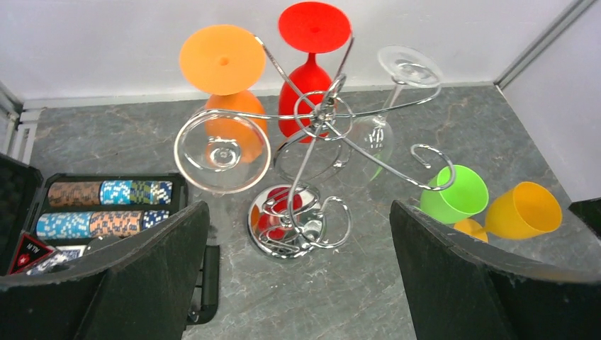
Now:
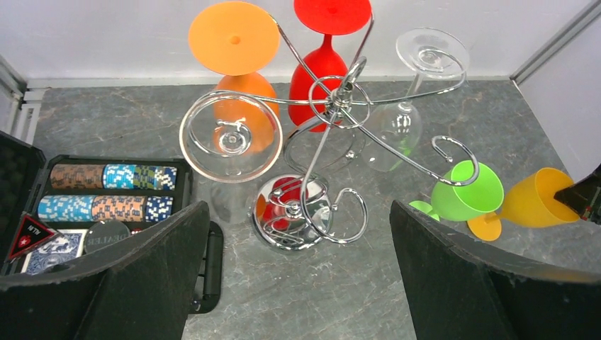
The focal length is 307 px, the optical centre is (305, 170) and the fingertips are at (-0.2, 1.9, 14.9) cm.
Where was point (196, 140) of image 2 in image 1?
[189, 156]
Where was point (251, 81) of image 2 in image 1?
[240, 99]
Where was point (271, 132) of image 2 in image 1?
[260, 147]
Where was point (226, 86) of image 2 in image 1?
[216, 105]
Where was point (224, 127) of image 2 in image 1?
[215, 144]
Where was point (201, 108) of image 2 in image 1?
[193, 127]
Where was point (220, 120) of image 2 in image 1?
[211, 137]
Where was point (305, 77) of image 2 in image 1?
[291, 93]
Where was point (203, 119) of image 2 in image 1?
[195, 136]
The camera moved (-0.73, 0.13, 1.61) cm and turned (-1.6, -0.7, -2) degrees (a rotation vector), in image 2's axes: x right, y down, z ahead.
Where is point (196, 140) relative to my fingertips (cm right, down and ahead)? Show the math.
In image 1: (189, 156)
Lens distortion: small
With the camera's turn undone = (189, 156) rotated by (1.6, 0.7, 2) degrees = (194, 144)
Shift in y = 144 - 140 = 4 px, too small to triangulate
Depth by eye ≈ 21.3 cm
Right of the camera = (x - centre x) * depth / focal length = (196 - 305) * 21.3 / 307 = -7.6 cm
Down from the camera = (y - centre y) * depth / focal length = (140 - 170) * 21.3 / 307 = -2.1 cm
Offset = (right, down, depth) - fingertips = (-7.6, -2.1, 21.3) - (-0.2, 1.9, 14.9) = (-7.4, -4.0, 6.4) cm
Between the fingers? no
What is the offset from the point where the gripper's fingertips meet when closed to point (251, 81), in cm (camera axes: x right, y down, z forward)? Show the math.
In image 1: (240, 99)
Lens distortion: small
With the camera's turn undone = (240, 99) rotated by (1.6, 0.7, 2) degrees = (246, 88)
Shift in y = 88 - 81 = 7 px, too small to triangulate
Depth by eye ≈ 31.4 cm
Right of the camera = (x - centre x) * depth / focal length = (251 - 305) * 31.4 / 307 = -5.5 cm
Down from the camera = (y - centre y) * depth / focal length = (81 - 170) * 31.4 / 307 = -9.1 cm
Offset = (right, down, depth) - fingertips = (-5.5, -9.1, 31.4) - (-0.2, 1.9, 14.9) = (-5.3, -11.0, 16.5) cm
Between the fingers? no
